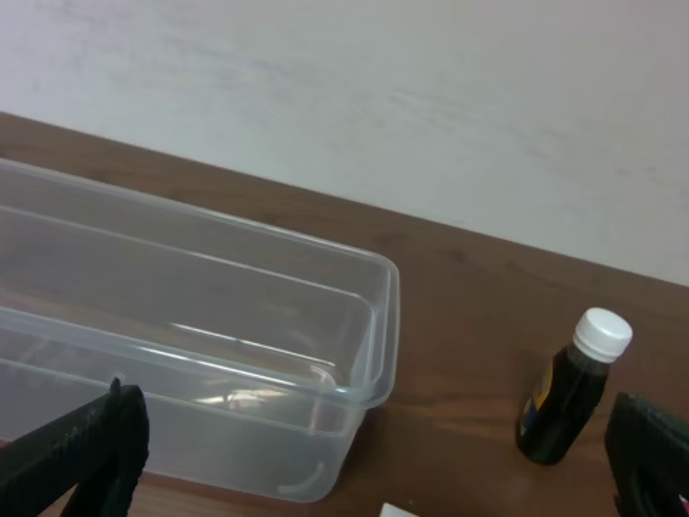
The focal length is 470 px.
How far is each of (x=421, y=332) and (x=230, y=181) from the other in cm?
31.5

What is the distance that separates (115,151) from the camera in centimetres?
59.2

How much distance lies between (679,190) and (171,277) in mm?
595

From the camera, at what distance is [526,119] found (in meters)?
0.538

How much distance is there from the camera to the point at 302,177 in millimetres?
605

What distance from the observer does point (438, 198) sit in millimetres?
599

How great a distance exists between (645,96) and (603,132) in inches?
2.24

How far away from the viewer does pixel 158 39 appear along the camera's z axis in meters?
0.544

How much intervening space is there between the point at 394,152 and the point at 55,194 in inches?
14.76

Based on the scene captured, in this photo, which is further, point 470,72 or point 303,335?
point 470,72

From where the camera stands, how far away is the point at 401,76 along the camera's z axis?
532 mm

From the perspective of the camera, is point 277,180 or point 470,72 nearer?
point 470,72

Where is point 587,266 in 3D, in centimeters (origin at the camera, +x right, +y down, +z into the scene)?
(33.1, 1.1, 61.0)

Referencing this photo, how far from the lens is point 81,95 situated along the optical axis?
1.928 ft

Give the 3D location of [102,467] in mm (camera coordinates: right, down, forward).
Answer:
(-44, 38, 87)

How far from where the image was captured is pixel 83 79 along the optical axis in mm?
577

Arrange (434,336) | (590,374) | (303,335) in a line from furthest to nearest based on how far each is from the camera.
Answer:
(434,336), (303,335), (590,374)
